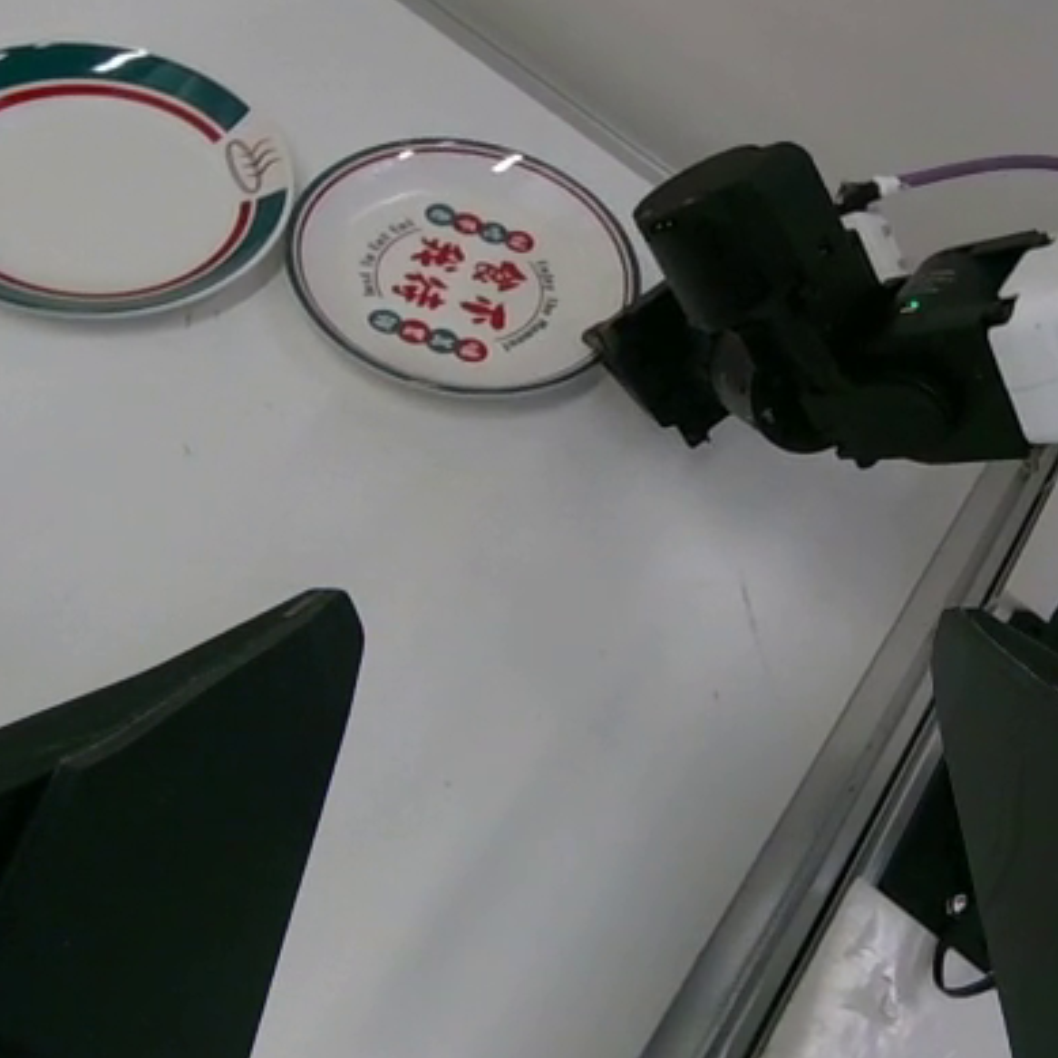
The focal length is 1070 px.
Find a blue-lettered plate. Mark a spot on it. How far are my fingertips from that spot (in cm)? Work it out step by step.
Where the fingertips would meet: pixel (639, 621), depth ≈ 14.9 cm
Blue-lettered plate: pixel (455, 262), depth ≈ 62.7 cm
Forward = object depth - fingertip depth = 62.7 - 14.9 = 47.8 cm
Right of the fingertips ≈ -12.7 cm
Down from the fingertips ≈ -15.7 cm
Distance = √(forward² + right² + down²) = √(47.8² + (-12.7)² + (-15.7)²) = 51.9 cm
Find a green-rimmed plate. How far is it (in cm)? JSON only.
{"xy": [63, 178], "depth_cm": 56.9}
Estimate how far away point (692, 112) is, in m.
0.750
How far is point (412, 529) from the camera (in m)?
0.538
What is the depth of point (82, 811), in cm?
8.5
